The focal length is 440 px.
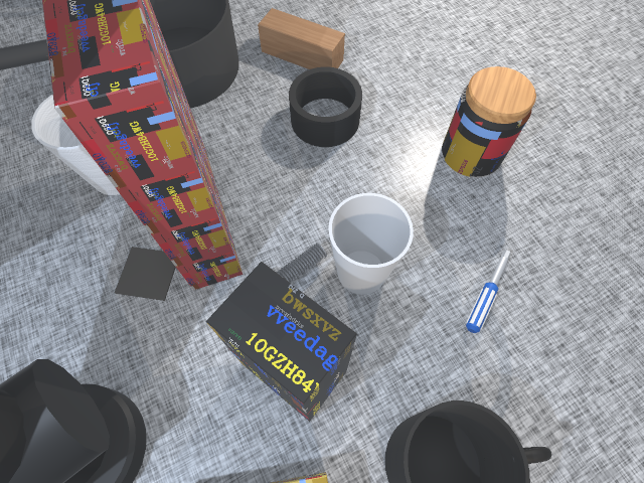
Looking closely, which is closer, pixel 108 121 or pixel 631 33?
pixel 108 121

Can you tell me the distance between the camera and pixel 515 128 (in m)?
0.472

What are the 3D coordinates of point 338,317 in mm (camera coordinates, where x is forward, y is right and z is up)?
(476, 18, -82)

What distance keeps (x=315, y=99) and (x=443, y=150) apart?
0.190m

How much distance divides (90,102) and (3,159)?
0.438 meters

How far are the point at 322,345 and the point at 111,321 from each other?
28.4 centimetres

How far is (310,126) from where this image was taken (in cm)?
54.7

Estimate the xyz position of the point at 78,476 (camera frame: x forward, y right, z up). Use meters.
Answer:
(0.358, -0.198, -0.191)

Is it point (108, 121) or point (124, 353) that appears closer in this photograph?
point (108, 121)

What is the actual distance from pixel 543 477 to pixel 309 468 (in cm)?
21.8

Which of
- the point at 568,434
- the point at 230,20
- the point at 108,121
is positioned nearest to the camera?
the point at 108,121

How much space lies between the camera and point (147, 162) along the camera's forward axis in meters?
0.293

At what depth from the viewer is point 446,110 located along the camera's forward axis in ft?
1.987

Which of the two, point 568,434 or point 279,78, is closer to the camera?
point 568,434

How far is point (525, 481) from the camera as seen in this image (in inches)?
12.38

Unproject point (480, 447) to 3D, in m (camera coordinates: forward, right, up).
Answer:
(0.400, 0.144, -0.187)

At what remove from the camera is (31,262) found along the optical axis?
505 mm

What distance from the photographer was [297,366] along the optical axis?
0.981 feet

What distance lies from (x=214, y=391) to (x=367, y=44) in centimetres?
52.9

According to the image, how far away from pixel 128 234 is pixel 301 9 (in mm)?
447

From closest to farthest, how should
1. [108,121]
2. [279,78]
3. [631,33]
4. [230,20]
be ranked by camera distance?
[108,121] → [230,20] → [279,78] → [631,33]

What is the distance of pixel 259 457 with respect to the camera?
1.366 ft

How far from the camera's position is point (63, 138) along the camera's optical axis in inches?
19.78
